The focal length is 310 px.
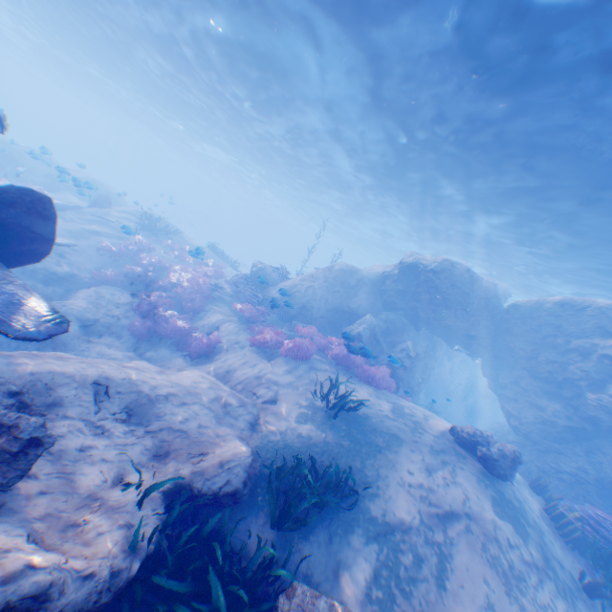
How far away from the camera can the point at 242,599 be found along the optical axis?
4.09 m

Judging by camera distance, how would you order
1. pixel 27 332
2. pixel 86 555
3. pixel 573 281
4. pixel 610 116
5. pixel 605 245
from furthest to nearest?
pixel 573 281
pixel 605 245
pixel 610 116
pixel 27 332
pixel 86 555

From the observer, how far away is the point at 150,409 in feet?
21.3

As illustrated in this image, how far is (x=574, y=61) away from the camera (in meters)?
7.91

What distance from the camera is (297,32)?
471 inches

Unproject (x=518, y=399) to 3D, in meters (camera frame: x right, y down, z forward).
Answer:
(10.47, 4.59, 15.05)

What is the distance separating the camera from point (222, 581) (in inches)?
163

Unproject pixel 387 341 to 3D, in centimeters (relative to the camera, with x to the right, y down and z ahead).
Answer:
(424, 186, 1586)

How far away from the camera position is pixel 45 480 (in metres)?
4.29

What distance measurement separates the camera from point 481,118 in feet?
37.1

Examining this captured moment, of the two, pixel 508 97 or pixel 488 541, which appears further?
pixel 508 97

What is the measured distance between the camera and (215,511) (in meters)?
5.41

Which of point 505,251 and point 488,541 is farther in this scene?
point 505,251

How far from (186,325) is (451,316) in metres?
12.8

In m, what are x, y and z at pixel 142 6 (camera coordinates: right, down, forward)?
(-8.41, -15.47, 15.79)

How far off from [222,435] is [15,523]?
376cm

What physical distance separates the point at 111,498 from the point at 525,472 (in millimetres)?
15679

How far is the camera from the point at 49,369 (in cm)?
563

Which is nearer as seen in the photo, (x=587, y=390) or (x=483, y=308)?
(x=587, y=390)

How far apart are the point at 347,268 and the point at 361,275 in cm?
94

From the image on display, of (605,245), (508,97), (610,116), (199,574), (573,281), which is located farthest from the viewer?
(573,281)

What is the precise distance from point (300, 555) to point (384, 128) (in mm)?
16811

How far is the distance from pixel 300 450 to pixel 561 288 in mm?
25427
